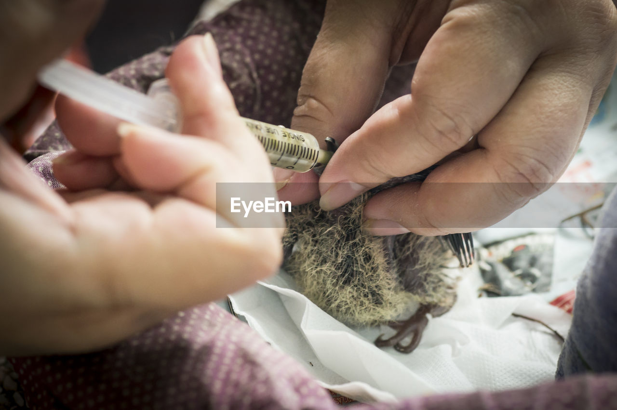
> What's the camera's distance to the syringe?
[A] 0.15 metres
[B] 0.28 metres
A
